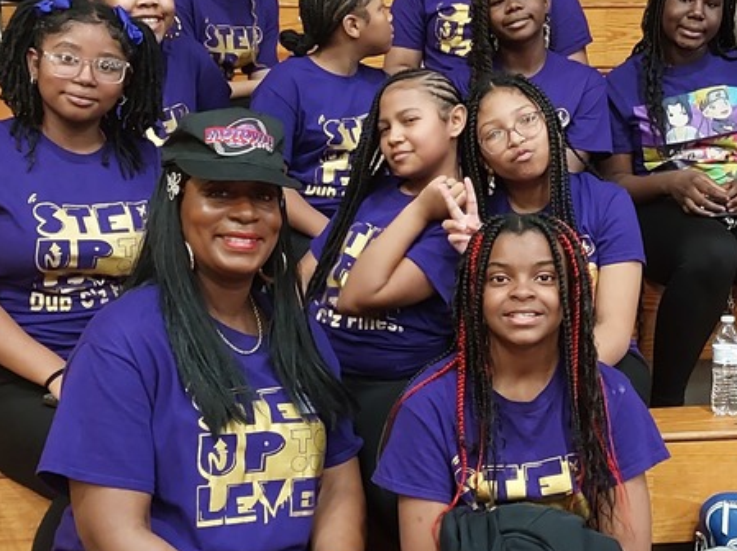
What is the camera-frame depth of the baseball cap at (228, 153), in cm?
175.0
